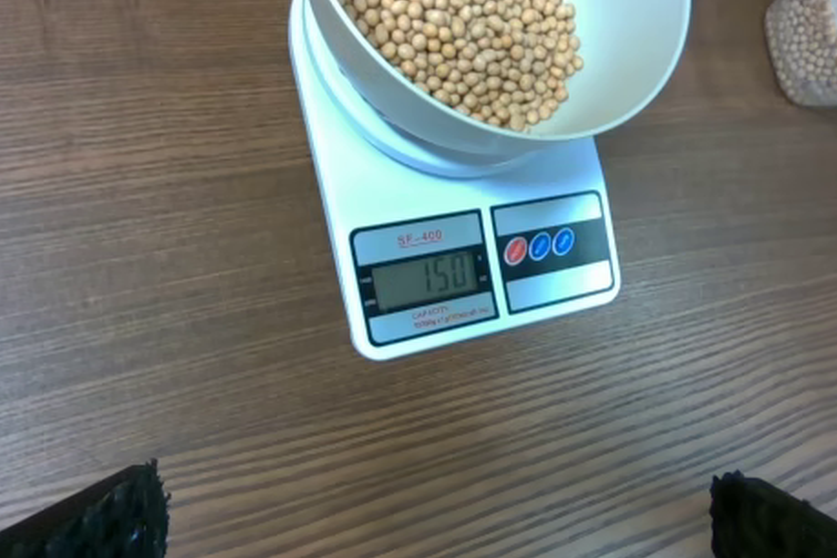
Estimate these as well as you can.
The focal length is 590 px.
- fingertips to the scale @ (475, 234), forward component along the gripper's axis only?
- 20.6 cm more.
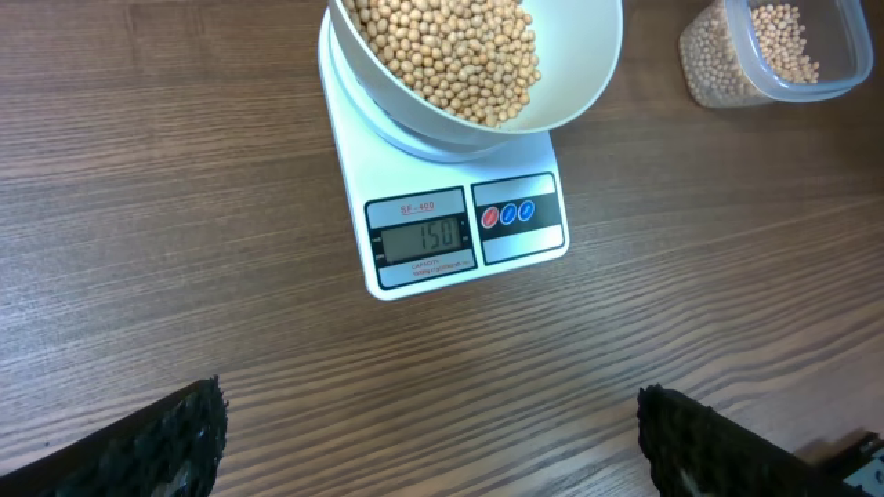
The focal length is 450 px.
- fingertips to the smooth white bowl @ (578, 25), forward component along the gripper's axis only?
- 23.8 cm more.
